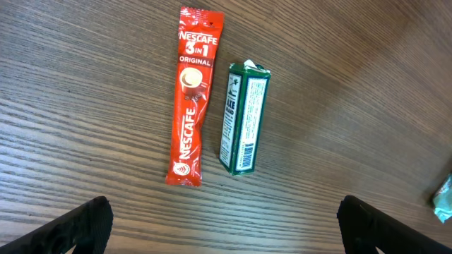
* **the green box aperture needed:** 35 mm.
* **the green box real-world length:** 100 mm.
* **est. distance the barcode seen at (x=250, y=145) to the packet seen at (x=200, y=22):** 111 mm.
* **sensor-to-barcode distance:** 206 mm.
